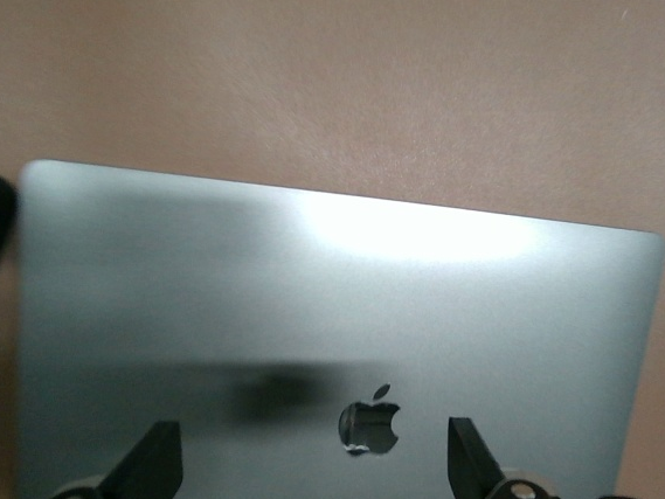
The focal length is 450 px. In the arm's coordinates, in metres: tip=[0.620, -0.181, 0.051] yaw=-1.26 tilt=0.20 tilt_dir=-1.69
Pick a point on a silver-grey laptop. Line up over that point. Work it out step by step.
Silver-grey laptop: at (251, 313)
Going straight down, the gripper lands at: (303, 373)
Offset right in the picture ~ -0.022 m
Offset up in the picture ~ 0.030 m
Picture right, in the arm's axes = (cos(yaw), sin(yaw)) = (cos(-1.26), sin(-1.26)) = (0.306, -0.952)
Picture up, in the arm's axes = (-sin(yaw), cos(yaw)) = (0.952, 0.306)
Move = offset right * picture right + offset up * picture up = -0.022 * (0.306, -0.952) + 0.030 * (0.952, 0.306) = (0.022, 0.030) m
Target = tip + move = (0.620, -0.181) + (0.022, 0.030) = (0.642, -0.151) m
Length of the move = sqrt(0.022**2 + 0.030**2) = 0.037 m
Lined up to begin with (within 0.02 m)? 0.037 >= 0.02, so no
